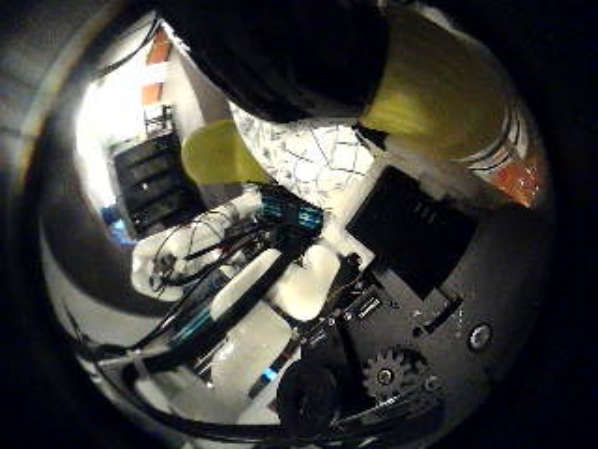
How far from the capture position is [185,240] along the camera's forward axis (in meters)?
0.371

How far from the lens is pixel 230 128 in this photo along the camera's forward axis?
2.684ft

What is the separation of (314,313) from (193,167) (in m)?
1.079

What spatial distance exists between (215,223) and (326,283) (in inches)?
16.43

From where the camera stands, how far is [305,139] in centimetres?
27.7

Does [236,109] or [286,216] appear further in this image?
[286,216]

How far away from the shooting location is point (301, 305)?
0.253 meters

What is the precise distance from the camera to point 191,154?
745mm

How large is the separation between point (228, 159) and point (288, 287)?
1016 mm

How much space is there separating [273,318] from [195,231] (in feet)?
1.203

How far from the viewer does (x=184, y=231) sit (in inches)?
15.09

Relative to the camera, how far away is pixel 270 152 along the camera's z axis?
42.9 centimetres

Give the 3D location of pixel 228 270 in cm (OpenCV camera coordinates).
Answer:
(-33.4, 24.0, 63.0)

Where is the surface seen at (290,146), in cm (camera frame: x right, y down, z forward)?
(-1.5, -16.8, 29.7)

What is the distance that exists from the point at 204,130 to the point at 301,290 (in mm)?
1054

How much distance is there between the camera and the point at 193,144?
2.362ft

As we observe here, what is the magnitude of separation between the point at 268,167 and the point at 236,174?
0.702m

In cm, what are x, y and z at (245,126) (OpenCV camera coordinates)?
(-18.3, -33.7, 42.5)

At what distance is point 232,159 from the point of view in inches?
37.53
